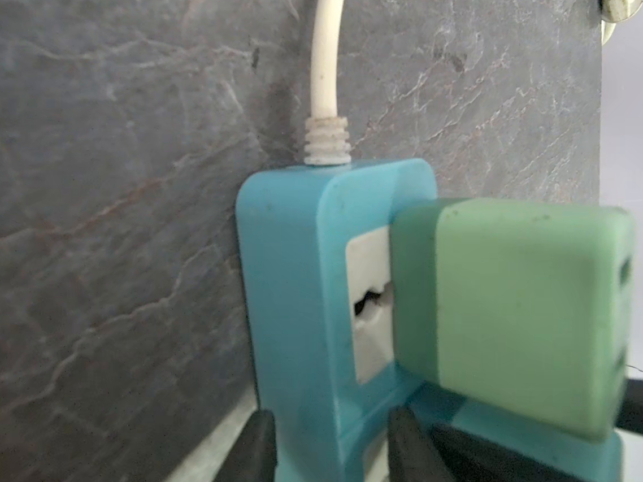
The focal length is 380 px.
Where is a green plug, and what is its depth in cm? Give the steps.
Position in the image: (511, 276)
Endpoints: (500, 407), (515, 201)
Span in pixels = sqrt((515 - 500)^2 + (407 - 201)^2) = 207 px
True span: about 4.0 cm
Depth = focal length * true span / span in pixels = 380 * 4.0 / 207 = 7.3 cm
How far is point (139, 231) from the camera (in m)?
0.09
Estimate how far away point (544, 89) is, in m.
0.25
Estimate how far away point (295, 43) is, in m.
0.11
